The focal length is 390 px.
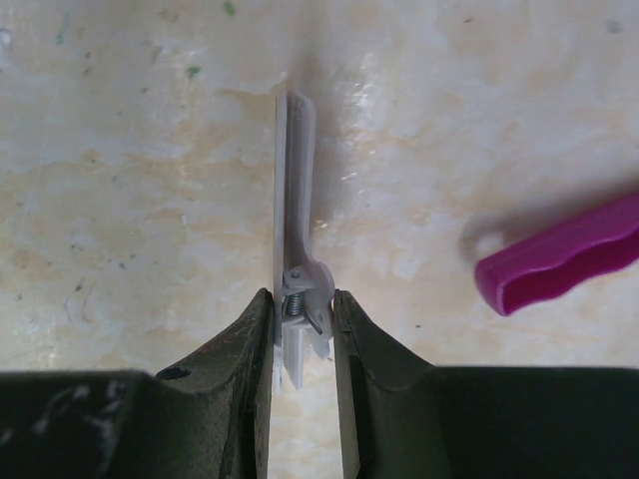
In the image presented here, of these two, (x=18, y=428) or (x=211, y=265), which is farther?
(x=211, y=265)

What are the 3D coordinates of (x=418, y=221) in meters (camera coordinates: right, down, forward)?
(0.045, -0.010, 0.176)

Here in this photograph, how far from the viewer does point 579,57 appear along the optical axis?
5.67 inches

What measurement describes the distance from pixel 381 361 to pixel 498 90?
121mm

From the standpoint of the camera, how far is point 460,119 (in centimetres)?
15.3

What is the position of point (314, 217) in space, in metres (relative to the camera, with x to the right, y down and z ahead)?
(-0.002, -0.011, 0.172)

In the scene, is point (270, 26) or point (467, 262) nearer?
point (270, 26)

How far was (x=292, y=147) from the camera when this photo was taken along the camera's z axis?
5.43 inches

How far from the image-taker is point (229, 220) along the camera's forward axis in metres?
0.170

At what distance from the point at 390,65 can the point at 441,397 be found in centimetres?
13.0

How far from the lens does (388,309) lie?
0.203 m

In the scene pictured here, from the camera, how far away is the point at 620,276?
20.1cm

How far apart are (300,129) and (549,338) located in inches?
7.40

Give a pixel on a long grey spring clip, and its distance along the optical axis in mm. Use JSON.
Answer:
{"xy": [295, 191], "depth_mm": 141}

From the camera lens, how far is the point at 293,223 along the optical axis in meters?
0.144

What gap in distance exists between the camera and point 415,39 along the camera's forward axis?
0.452 feet

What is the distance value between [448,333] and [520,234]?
2.64 inches

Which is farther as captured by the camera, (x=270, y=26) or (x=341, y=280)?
(x=341, y=280)
